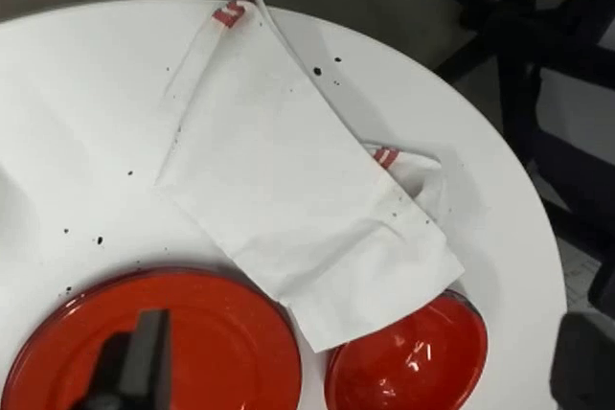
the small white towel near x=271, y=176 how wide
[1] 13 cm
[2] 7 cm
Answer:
1
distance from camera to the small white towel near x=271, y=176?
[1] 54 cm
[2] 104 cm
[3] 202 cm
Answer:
1
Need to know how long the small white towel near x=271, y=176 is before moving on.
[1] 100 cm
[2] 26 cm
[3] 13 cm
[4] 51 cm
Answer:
2
